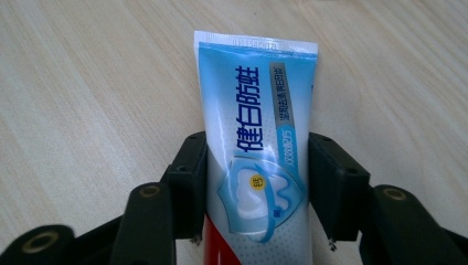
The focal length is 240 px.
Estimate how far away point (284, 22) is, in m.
0.129
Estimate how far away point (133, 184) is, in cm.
11.1
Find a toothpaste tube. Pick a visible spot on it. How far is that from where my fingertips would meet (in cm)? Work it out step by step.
Where the fingertips would meet: pixel (252, 146), depth ≈ 11.2 cm
Toothpaste tube: pixel (257, 70), depth ≈ 9.1 cm
Ahead = object depth − fingertip depth = 9.1 − 11.2 = -2.1 cm
Right of the fingertips ≈ 0.0 cm
Down from the fingertips ≈ -3.0 cm
Total distance = √(ahead² + right² + down²) = √((-2.1)² + 0.0² + (-3.0)²) = 3.7 cm
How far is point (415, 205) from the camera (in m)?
0.060
